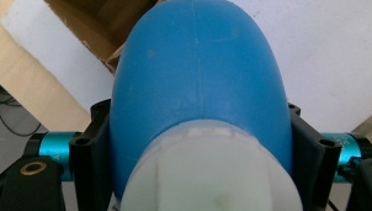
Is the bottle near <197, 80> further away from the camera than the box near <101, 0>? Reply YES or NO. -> NO
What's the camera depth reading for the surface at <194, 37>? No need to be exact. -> 88 mm
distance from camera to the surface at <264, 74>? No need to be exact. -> 90 mm
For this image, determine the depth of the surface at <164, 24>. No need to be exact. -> 93 mm
